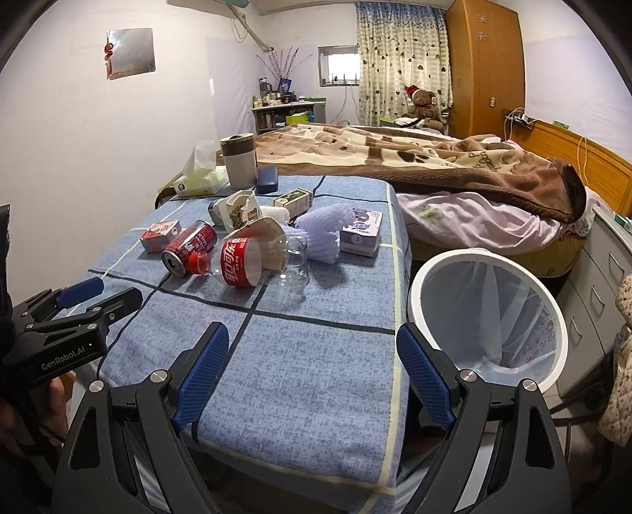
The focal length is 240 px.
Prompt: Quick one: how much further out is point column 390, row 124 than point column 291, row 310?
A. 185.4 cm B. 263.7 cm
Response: A

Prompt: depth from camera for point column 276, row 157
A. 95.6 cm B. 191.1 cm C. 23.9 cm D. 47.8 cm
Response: A

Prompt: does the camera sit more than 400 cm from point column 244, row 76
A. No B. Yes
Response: A

